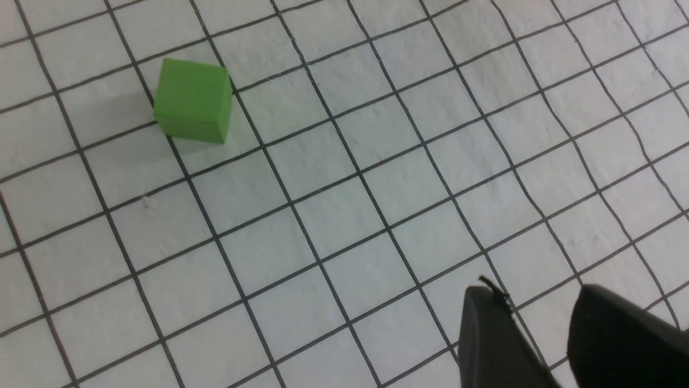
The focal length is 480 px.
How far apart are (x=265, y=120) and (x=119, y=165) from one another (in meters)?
0.090

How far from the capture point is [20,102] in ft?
0.930

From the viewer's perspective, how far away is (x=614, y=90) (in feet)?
1.197

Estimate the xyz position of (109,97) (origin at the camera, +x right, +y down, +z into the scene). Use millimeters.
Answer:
(-143, -61, 293)

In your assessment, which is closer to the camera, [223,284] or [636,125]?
[223,284]

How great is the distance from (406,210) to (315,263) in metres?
0.068

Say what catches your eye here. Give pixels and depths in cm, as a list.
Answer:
- green cube (194, 99): 26.6 cm

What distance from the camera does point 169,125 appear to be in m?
0.277

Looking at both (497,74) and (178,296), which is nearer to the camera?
(178,296)

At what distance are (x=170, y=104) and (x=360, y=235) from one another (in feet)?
0.438

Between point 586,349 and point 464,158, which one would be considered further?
point 464,158

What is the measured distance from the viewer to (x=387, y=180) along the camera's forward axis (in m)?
0.316

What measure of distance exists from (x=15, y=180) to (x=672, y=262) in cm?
41.7

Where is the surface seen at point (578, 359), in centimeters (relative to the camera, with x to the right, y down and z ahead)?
(5.3, 3.7, 11.3)

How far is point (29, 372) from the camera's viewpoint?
255mm

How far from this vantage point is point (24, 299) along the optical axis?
26.2cm

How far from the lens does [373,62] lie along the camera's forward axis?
0.334m

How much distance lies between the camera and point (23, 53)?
11.40 inches
